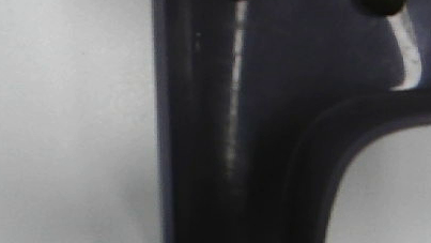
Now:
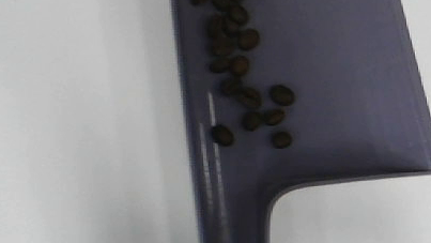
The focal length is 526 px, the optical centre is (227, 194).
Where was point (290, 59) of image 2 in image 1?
out of view
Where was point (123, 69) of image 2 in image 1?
out of view
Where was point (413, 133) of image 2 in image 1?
out of view
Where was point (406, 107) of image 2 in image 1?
out of view
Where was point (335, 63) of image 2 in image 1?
out of view
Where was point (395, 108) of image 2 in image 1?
out of view
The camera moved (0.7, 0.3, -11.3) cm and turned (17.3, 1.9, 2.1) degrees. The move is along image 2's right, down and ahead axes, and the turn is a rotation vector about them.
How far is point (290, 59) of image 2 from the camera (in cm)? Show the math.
Same point in image 1: out of view, so can't triangulate
Estimated depth ≈ 25.2 cm
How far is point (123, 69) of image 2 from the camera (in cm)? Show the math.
Same point in image 1: out of view, so can't triangulate
Estimated depth ≈ 24.4 cm
